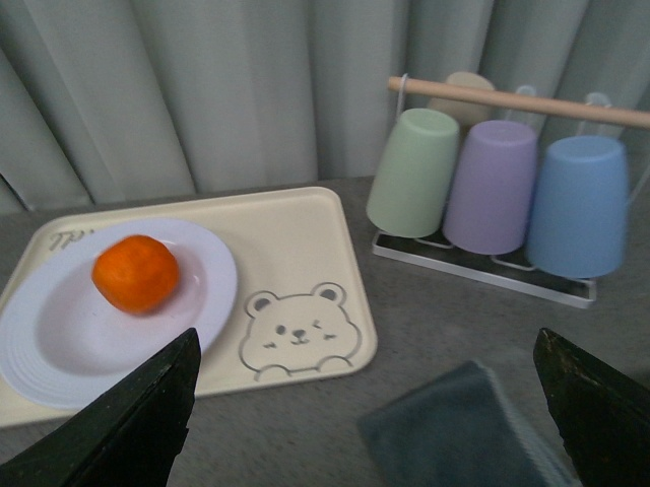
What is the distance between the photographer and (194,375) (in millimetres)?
96

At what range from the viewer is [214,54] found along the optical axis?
43.0cm

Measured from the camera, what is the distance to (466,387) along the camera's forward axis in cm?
32.8

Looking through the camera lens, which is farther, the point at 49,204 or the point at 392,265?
the point at 49,204

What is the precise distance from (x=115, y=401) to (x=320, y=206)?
0.466 metres

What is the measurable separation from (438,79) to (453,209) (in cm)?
22.2

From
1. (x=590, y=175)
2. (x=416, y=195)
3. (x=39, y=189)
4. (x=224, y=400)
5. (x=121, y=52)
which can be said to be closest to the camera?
(x=590, y=175)

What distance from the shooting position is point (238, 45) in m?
0.423

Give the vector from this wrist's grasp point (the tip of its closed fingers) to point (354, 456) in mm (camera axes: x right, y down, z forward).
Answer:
(15, 138, 211)

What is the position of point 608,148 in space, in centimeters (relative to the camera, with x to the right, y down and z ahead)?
(22.0, -7.8, 31.1)

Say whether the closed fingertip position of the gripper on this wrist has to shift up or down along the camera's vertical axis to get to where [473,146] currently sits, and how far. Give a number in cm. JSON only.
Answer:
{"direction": "up", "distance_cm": 11.0}

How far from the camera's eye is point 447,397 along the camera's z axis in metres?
0.327

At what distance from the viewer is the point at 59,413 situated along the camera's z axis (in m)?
0.344

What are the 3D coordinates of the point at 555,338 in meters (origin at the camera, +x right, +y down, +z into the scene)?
(0.052, 0.020, 0.091)

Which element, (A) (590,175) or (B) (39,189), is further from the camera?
(B) (39,189)

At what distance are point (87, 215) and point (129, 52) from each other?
0.226m

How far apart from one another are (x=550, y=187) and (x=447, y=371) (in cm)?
18.1

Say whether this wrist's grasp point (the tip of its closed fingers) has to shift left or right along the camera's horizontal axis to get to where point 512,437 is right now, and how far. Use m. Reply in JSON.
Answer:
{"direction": "right", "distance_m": 0.135}

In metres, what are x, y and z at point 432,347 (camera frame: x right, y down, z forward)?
(0.100, 0.093, 0.378)

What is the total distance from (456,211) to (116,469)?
14.08 inches

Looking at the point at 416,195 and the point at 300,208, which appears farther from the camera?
the point at 300,208

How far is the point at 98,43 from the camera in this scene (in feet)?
1.303

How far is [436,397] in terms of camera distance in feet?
1.074

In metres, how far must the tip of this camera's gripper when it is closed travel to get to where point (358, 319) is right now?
0.305

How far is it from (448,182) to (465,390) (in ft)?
0.601

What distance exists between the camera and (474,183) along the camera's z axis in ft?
1.160

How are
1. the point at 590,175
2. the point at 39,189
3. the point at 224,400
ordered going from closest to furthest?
1. the point at 590,175
2. the point at 224,400
3. the point at 39,189
